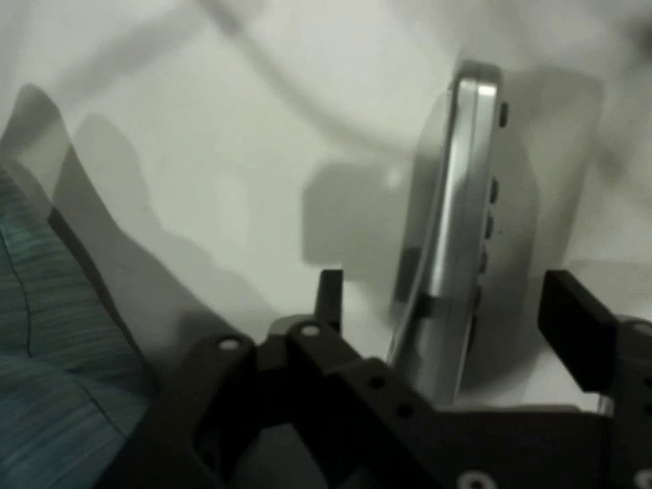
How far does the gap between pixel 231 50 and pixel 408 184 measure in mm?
78

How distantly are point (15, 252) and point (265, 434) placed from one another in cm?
11.5

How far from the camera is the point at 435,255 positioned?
0.147 metres

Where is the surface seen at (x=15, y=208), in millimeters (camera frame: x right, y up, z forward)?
(-103, 12, 170)

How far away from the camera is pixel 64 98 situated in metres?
0.195

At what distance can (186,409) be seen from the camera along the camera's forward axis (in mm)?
94

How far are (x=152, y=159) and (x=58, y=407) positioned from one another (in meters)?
0.092

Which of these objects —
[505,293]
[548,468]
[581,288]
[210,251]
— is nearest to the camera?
[548,468]

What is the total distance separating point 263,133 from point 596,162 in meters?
0.112

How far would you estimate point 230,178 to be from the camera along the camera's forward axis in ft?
0.611

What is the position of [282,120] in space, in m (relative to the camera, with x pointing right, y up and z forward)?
(-0.015, 0.044, 0.177)

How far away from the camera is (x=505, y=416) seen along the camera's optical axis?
93 millimetres

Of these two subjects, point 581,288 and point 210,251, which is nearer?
point 581,288

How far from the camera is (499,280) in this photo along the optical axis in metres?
0.172

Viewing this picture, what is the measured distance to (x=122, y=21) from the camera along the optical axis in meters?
0.183

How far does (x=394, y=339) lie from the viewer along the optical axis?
170 mm

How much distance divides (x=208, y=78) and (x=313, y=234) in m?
0.067

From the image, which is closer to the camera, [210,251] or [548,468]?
[548,468]

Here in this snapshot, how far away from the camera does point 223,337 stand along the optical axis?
11.5cm

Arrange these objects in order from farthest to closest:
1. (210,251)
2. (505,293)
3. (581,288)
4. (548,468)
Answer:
(210,251) > (505,293) > (581,288) > (548,468)

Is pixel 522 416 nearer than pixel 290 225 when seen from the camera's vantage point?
Yes

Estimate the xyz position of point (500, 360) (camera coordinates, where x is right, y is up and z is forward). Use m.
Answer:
(0.063, -0.042, 0.178)

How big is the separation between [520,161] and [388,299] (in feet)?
0.216
